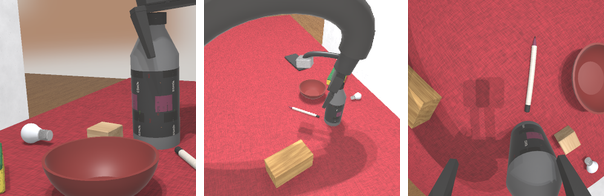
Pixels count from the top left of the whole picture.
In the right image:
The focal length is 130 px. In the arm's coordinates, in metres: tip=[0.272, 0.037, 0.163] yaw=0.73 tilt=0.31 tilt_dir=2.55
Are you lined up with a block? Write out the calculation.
Block: pixel (409, 94)
Going straight down, the gripper lands at: (511, 120)
Offset right in the image ≈ -0.149 m
Offset up in the image ≈ 0.057 m
Image right, in the arm's axes = (cos(yaw), sin(yaw)) = (cos(0.73), sin(0.73)) = (0.745, 0.667)
Image up, in the arm's axes = (-sin(yaw), cos(yaw)) = (-0.667, 0.745)
Move = offset right × image right + offset up × image up = -0.149 × (0.745, 0.667) + 0.057 × (-0.667, 0.745) = (-0.149, -0.057) m
Target = tip + move = (0.272, 0.037) + (-0.149, -0.057) = (0.123, -0.020) m
Length of the move = √((-0.149)² + (-0.057)²) = 0.160 m
Lined up (within 0.02 m)? 0.160 ≥ 0.02, so no
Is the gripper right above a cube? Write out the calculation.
Cube: pixel (567, 139)
Going straight down, the gripper lands at: (511, 120)
Offset right in the image ≈ 0.087 m
Offset up in the image ≈ -0.026 m
Image right, in the arm's axes = (cos(yaw), sin(yaw)) = (cos(0.73), sin(0.73)) = (0.745, 0.667)
Image up, in the arm's axes = (-sin(yaw), cos(yaw)) = (-0.667, 0.745)
Move = offset right × image right + offset up × image up = 0.087 × (0.745, 0.667) + (-0.026) × (-0.667, 0.745) = (0.082, 0.039) m
Target = tip + move = (0.272, 0.037) + (0.082, 0.039) = (0.354, 0.076) m
Length of the move = √(0.082² + 0.039²) = 0.091 m
Lined up (within 0.02 m)? 0.091 ≥ 0.02, so no
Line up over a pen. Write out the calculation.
Pen: pixel (531, 76)
Going straight down, the gripper lands at: (511, 120)
Offset right in the image ≈ 0.033 m
Offset up in the image ≈ 0.070 m
Image right, in the arm's axes = (cos(yaw), sin(yaw)) = (cos(0.73), sin(0.73)) = (0.745, 0.667)
Image up, in the arm's axes = (-sin(yaw), cos(yaw)) = (-0.667, 0.745)
Move = offset right × image right + offset up × image up = 0.033 × (0.745, 0.667) + 0.070 × (-0.667, 0.745) = (-0.022, 0.074) m
Target = tip + move = (0.272, 0.037) + (-0.022, 0.074) = (0.250, 0.111) m
Length of the move = √((-0.022)² + 0.074²) = 0.077 m
Lined up before the move (within 0.02 m)? 0.077 ≥ 0.02, so no
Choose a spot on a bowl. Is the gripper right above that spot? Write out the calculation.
Bowl: pixel (598, 78)
Going straight down, the gripper lands at: (511, 120)
Offset right in the image ≈ 0.155 m
Offset up in the image ≈ 0.067 m
Image right, in the arm's axes = (cos(yaw), sin(yaw)) = (cos(0.73), sin(0.73)) = (0.745, 0.667)
Image up, in the arm's axes = (-sin(yaw), cos(yaw)) = (-0.667, 0.745)
Move = offset right × image right + offset up × image up = 0.155 × (0.745, 0.667) + 0.067 × (-0.667, 0.745) = (0.071, 0.153) m
Target = tip + move = (0.272, 0.037) + (0.071, 0.153) = (0.343, 0.190) m
Length of the move = √(0.071² + 0.153²) = 0.169 m
Lined up (within 0.02 m)? 0.169 ≥ 0.02, so no
